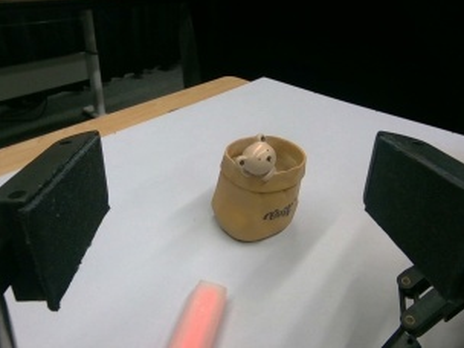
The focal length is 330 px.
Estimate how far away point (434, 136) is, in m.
0.530
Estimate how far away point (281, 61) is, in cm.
124.9
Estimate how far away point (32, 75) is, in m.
1.646
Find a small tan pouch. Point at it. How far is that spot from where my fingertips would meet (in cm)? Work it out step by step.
Where the fingertips would meet: at (228, 150), depth ~ 10.8 cm
Small tan pouch: at (255, 200), depth ~ 29.2 cm
Ahead = object depth - fingertip depth = 29.2 - 10.8 = 18.4 cm
Right of the fingertips ~ 3.2 cm
Down from the fingertips ~ 3.6 cm
Straight-line distance = sqrt(ahead**2 + right**2 + down**2) = sqrt(18.4**2 + 3.2**2 + 3.6**2) = 19.0 cm
